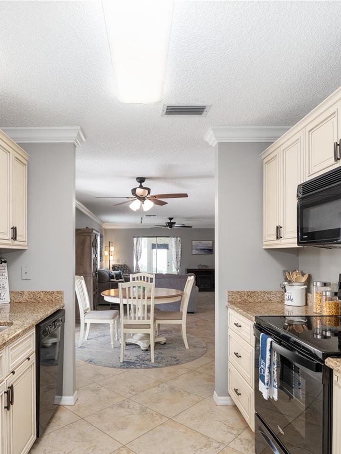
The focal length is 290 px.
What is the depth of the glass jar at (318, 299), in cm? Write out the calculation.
Edge pixels: (321, 281), (321, 313)
Real size ≈ 23.6 cm
Apparent size = 313 - 281 = 32 px
Distance = focal length · real size / apparent size = 290 · 23.6 / 32 = 213.9 cm
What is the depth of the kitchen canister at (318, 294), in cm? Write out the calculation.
Edge pixels: (320, 281), (320, 313)
Real size ≈ 23.8 cm
Apparent size = 313 - 281 = 32 px
Distance = focal length · real size / apparent size = 290 · 23.8 / 32 = 215.7 cm
